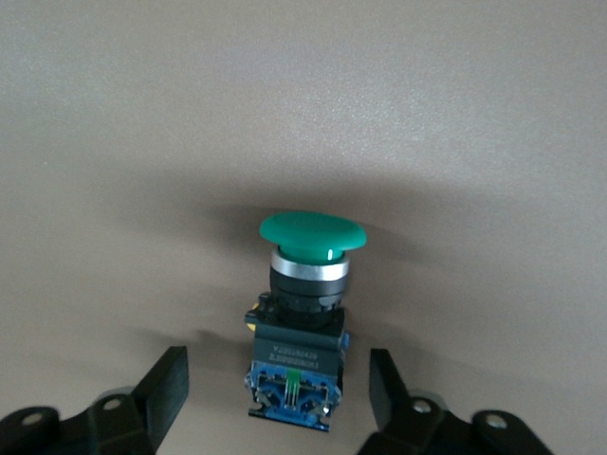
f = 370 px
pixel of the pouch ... Can't see any pouch
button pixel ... <312, 238>
